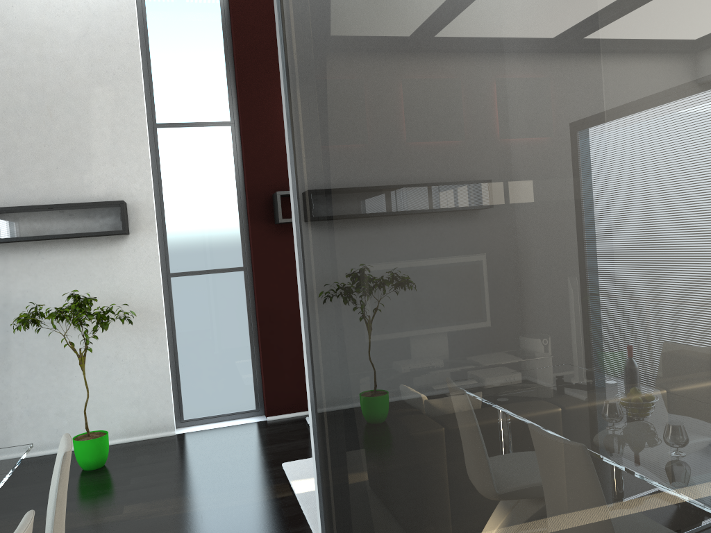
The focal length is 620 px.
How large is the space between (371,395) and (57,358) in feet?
17.3

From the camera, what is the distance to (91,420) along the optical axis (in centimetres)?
582

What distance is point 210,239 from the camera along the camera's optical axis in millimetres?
6299

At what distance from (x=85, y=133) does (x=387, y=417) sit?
18.0 feet

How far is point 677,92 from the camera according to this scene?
444mm

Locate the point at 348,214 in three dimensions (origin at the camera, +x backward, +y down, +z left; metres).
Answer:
(-1.35, -0.11, 0.01)

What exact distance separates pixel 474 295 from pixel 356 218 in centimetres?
54

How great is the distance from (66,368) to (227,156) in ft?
8.42

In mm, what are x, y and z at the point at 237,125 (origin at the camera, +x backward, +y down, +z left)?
(-6335, -1454, 1218)

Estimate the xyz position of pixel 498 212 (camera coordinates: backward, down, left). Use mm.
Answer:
(-708, -63, -165)

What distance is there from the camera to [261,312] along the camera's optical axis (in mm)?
6234

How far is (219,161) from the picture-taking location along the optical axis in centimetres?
631

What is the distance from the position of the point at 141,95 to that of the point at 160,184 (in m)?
0.86

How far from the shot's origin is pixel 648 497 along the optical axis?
510 millimetres

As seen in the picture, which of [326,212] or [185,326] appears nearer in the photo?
[326,212]

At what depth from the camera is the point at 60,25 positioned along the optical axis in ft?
18.7

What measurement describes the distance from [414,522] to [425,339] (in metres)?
0.37

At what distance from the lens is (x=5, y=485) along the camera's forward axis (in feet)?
16.3

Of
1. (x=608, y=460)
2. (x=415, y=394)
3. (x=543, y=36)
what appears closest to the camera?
(x=608, y=460)

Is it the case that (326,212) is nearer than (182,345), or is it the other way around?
(326,212)

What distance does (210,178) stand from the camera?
20.6 feet

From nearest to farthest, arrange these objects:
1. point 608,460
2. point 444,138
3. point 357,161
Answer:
point 608,460 → point 444,138 → point 357,161

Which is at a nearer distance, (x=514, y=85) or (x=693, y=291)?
(x=693, y=291)
